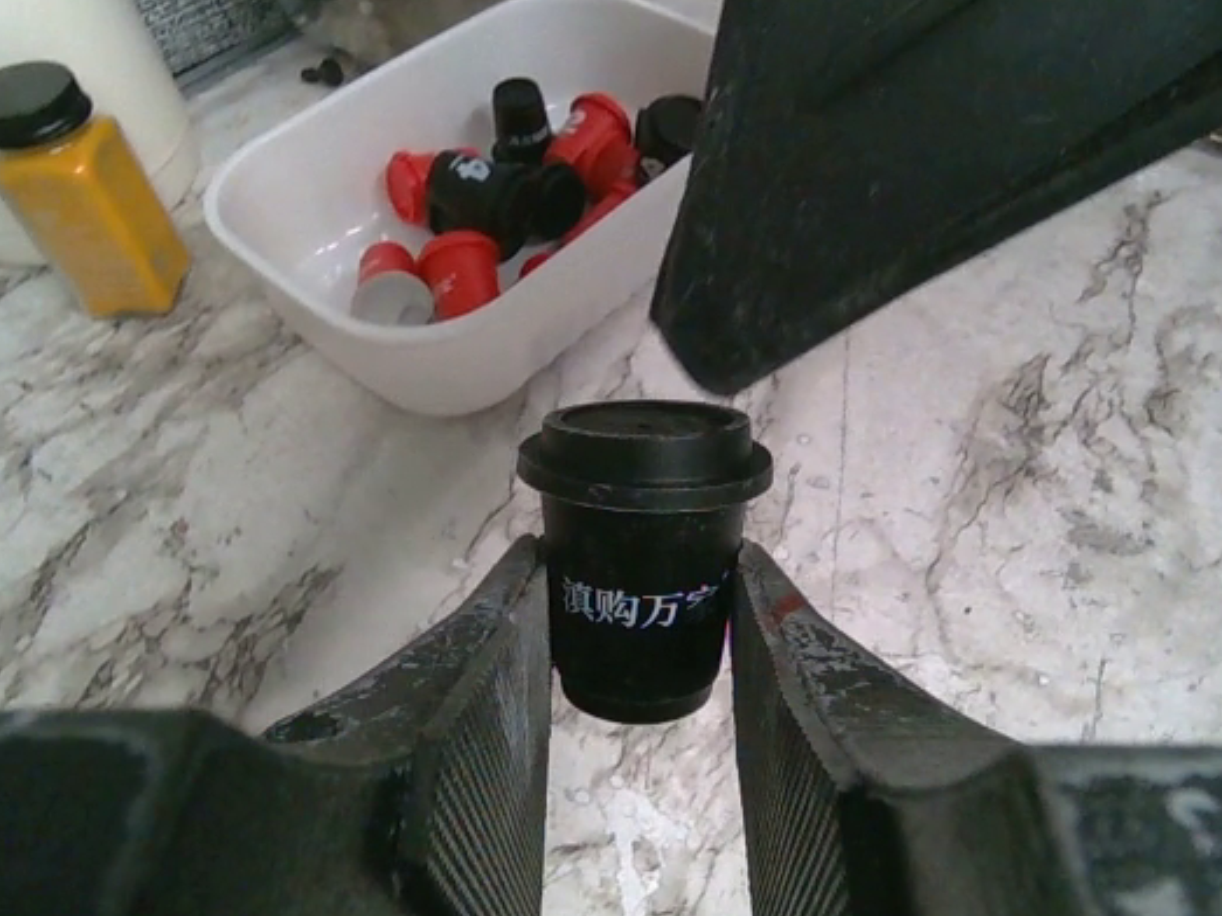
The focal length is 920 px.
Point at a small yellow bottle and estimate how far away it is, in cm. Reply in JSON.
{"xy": [64, 167], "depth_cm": 36.0}
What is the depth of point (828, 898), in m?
0.069
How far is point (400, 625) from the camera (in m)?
0.328
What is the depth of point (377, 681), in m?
0.090
